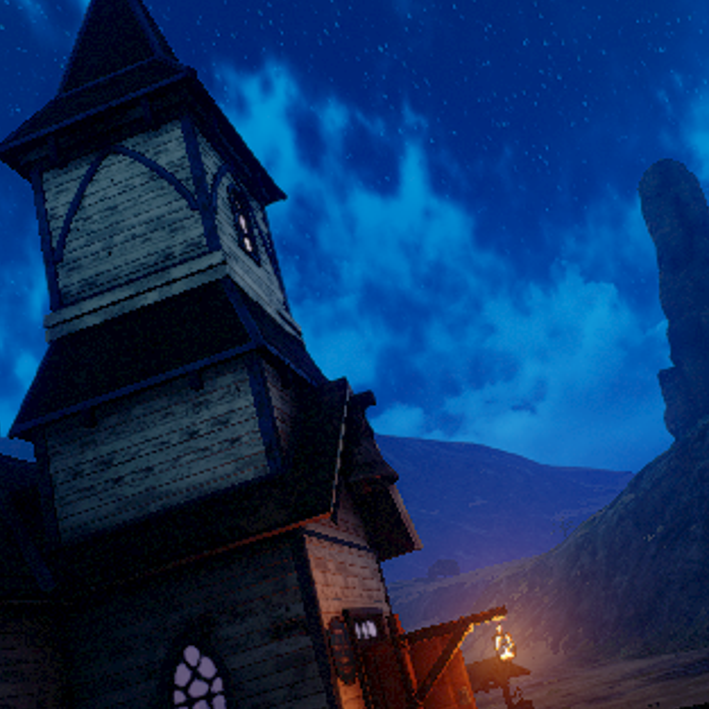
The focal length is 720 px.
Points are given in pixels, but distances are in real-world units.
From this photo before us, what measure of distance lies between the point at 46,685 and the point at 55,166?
936 cm

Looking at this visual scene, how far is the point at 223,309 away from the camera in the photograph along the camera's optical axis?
40.9 ft

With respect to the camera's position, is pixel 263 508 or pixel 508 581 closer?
pixel 263 508

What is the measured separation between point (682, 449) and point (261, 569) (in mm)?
48467

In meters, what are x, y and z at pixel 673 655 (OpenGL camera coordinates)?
(13.60, -12.85, -28.10)

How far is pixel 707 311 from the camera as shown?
211 ft

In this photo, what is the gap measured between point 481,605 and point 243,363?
53.1 meters

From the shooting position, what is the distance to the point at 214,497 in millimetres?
11211

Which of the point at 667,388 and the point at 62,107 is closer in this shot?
the point at 62,107

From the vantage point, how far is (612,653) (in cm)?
3847

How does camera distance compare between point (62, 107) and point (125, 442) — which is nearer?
point (125, 442)

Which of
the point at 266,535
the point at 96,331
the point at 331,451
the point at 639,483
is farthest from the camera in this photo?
the point at 639,483

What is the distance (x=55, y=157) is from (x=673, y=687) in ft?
64.9

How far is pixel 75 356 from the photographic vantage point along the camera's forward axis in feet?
43.0

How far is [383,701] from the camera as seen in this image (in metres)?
10.6

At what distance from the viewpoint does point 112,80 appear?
15827 mm

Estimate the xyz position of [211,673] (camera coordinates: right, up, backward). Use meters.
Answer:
(-2.87, -6.45, -14.33)

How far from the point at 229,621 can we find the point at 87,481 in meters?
3.42

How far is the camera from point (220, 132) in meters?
15.6

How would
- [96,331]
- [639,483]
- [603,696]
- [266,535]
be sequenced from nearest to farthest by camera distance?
[266,535], [96,331], [603,696], [639,483]

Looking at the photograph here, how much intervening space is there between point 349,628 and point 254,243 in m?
8.09

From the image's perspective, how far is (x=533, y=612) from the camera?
50919 mm

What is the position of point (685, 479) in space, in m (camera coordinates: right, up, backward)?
(23.57, -8.84, -48.51)
